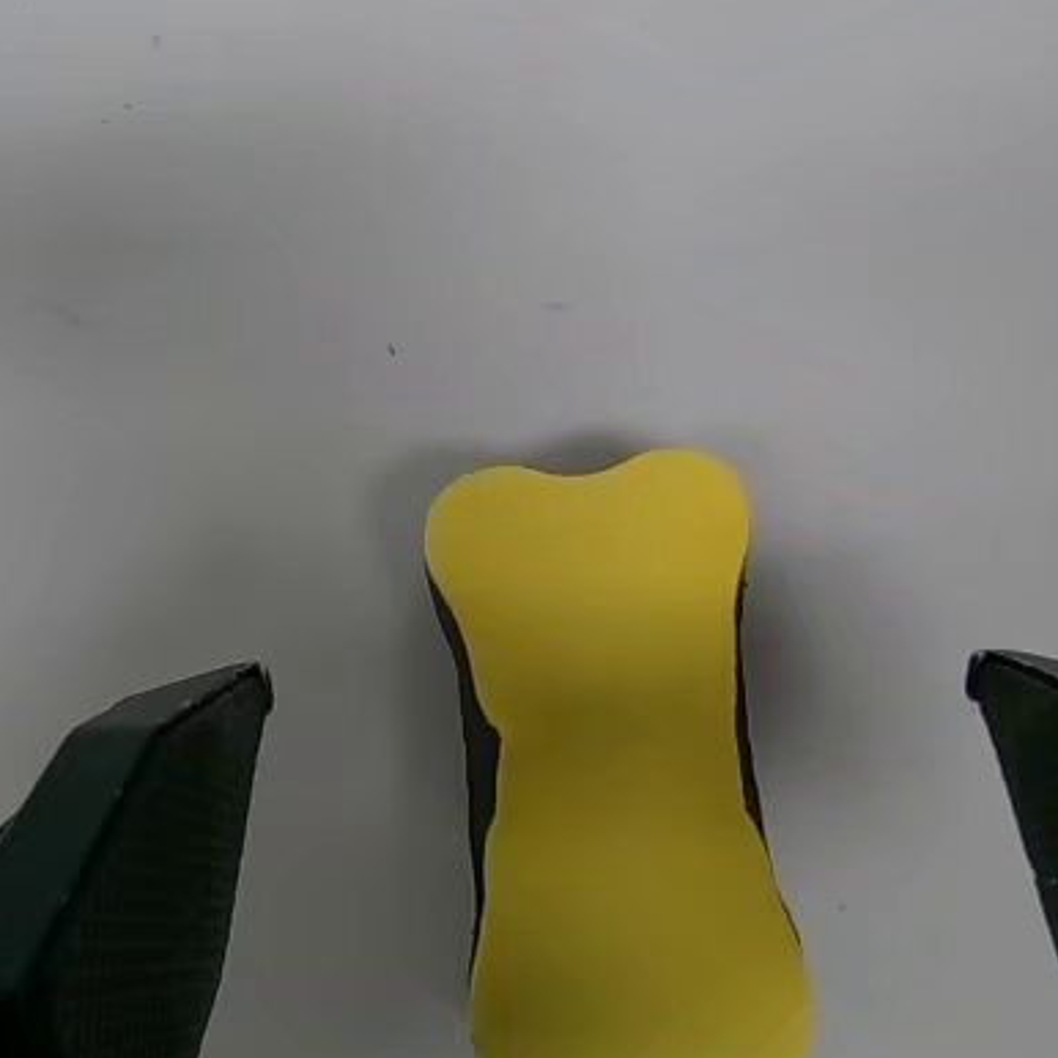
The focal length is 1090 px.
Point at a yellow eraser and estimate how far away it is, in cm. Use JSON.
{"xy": [615, 774], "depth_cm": 11.3}
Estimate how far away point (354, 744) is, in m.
0.13
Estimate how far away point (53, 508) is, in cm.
13.6
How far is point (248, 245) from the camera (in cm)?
14.4
